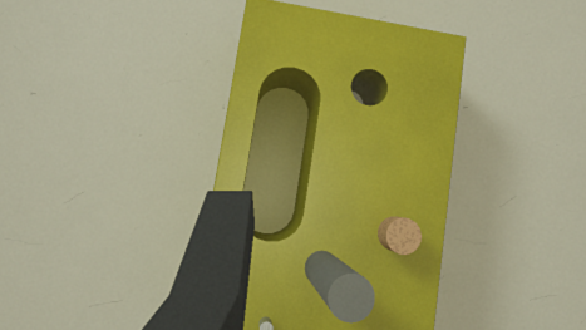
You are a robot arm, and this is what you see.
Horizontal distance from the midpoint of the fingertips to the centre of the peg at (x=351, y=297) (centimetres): 3 cm
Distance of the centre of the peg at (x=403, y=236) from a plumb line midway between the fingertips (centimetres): 3 cm
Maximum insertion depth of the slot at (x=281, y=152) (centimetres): 4 cm
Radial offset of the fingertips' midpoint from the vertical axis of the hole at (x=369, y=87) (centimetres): 5 cm
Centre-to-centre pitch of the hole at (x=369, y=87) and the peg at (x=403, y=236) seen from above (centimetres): 6 cm
